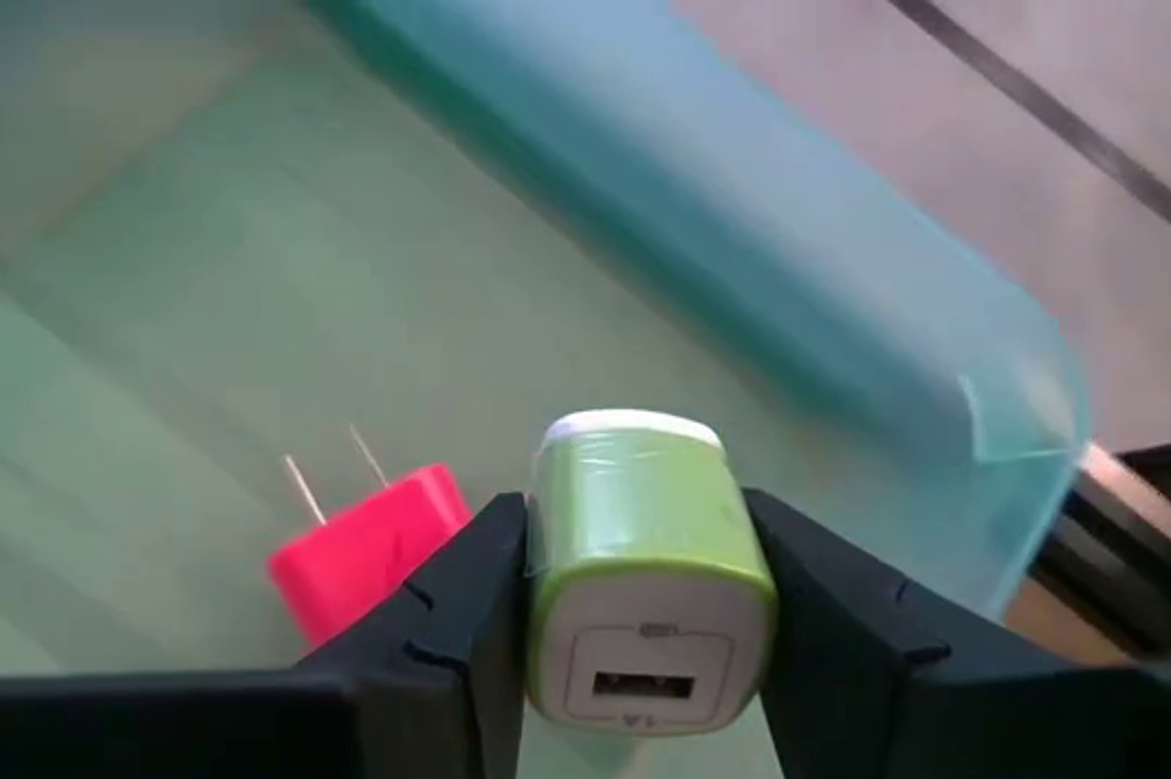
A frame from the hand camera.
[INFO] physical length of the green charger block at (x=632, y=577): 4.3 centimeters
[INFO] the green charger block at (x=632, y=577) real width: 2.8 centimeters
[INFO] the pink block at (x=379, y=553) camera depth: 11.1 centimeters
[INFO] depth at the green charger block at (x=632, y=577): 7.9 centimeters
